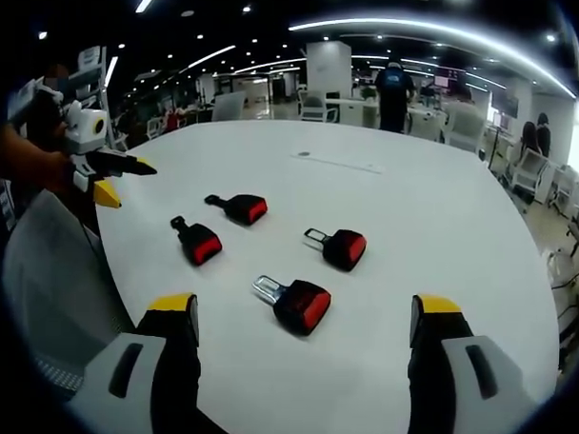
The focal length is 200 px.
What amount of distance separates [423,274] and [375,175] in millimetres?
315

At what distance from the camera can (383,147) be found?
66.5 cm

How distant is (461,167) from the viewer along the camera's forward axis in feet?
1.72

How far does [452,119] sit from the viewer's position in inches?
64.31

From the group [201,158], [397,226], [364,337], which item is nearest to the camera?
[364,337]

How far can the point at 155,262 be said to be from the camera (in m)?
0.28

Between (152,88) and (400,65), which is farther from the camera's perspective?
(152,88)

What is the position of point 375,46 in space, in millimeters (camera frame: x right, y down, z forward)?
(2441, -4895, 3792)

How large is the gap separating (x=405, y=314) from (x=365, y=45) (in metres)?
6.56

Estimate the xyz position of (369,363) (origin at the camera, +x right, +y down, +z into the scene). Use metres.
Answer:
(0.076, 0.145, 0.148)

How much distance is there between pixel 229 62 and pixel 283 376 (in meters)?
7.75

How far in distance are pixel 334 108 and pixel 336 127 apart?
2.56 m

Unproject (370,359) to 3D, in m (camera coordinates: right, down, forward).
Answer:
(0.079, 0.142, 0.151)

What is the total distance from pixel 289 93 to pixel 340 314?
22.196 ft

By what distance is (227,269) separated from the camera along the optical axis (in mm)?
265

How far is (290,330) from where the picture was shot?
0.622ft

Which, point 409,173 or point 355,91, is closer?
point 409,173

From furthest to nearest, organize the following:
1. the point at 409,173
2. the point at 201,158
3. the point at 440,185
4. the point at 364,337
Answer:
the point at 201,158
the point at 409,173
the point at 440,185
the point at 364,337

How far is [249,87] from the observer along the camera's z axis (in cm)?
555.7

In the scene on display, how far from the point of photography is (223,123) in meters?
1.49

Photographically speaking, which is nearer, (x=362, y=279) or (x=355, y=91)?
(x=362, y=279)

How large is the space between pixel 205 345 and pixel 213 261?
0.13 metres

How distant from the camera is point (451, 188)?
400 mm
